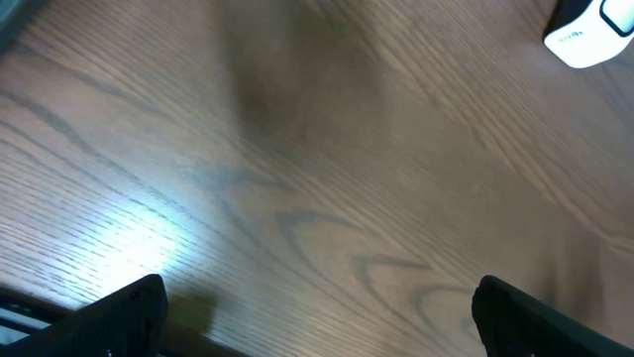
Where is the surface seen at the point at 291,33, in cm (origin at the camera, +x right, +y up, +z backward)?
(-2.9, 15.7, -34.5)

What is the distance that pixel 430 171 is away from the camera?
1.364 feet

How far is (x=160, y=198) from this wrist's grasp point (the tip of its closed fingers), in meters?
0.27

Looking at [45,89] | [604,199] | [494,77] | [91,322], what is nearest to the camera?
[91,322]

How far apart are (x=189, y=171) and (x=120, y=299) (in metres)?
0.26

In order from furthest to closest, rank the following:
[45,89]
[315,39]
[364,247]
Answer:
[364,247] → [315,39] → [45,89]

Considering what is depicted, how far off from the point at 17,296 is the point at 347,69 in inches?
15.26

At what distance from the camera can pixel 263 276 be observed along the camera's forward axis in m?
0.35

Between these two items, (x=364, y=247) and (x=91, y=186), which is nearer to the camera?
(x=91, y=186)

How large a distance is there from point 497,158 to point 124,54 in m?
0.47

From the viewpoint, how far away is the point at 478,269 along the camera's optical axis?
45.6 cm

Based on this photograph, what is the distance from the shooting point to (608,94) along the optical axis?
51.7cm

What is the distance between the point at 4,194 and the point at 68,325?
0.31m

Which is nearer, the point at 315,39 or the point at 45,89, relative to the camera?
the point at 45,89

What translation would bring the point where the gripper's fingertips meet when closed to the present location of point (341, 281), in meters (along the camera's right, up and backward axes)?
(0.028, -0.089, -0.291)

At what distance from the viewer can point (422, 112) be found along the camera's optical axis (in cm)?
40.5

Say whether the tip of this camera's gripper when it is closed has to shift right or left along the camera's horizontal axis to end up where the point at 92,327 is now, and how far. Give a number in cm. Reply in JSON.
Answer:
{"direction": "left", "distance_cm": 4.6}

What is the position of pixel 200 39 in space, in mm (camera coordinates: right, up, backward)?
(-117, 138, -316)

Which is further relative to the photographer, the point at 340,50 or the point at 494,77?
the point at 494,77

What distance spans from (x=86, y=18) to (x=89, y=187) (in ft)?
0.50

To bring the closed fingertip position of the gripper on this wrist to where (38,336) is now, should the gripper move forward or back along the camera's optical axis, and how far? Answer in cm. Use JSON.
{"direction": "back", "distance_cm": 3.5}

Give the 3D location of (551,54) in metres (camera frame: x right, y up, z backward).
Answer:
(0.343, 0.185, -0.469)

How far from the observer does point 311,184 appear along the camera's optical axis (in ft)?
1.20

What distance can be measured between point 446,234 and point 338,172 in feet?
0.59

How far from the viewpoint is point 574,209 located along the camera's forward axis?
0.51 metres

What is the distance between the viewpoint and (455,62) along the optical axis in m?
0.42

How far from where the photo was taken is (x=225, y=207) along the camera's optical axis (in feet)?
1.10
